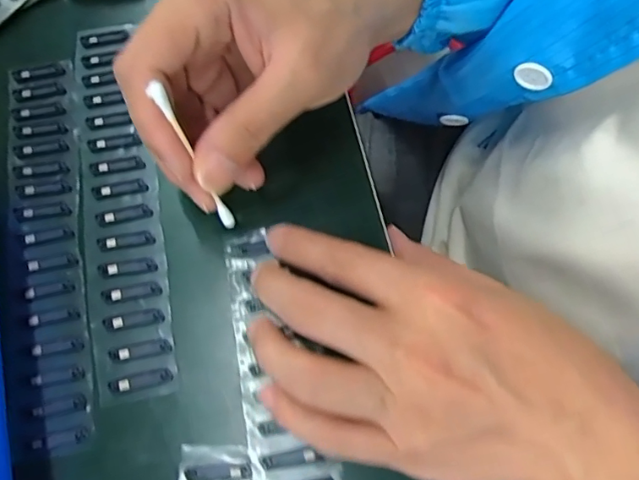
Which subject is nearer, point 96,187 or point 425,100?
point 96,187

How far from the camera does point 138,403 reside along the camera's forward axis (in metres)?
0.23

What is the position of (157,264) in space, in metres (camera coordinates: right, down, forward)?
(-0.077, 0.012, 0.248)

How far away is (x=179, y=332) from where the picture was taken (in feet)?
0.78

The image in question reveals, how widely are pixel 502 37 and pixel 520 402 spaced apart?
19.5 cm

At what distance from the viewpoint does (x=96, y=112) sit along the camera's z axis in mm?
273

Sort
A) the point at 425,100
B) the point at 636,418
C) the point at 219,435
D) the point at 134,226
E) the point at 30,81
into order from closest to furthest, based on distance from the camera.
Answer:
the point at 636,418
the point at 219,435
the point at 134,226
the point at 30,81
the point at 425,100

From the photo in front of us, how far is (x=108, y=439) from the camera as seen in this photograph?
0.22 metres

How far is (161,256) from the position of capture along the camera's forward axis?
249 millimetres

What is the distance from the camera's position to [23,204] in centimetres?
25.7

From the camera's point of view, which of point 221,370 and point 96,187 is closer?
point 221,370

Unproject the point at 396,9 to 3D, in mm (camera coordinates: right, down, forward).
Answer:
(38, -112, 253)

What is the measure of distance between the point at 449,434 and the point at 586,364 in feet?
0.19

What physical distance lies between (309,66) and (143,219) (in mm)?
112

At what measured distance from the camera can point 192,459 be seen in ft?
0.72

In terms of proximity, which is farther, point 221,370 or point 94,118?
point 94,118

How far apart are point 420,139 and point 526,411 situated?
0.32 metres

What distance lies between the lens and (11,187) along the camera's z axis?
10.20 inches

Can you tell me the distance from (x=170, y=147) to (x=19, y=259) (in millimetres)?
107

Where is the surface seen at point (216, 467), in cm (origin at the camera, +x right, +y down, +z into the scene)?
(-4.3, 9.6, 21.9)

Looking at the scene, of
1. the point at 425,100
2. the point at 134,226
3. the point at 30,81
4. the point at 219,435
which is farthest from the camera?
the point at 425,100

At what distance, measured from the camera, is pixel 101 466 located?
22.0 centimetres
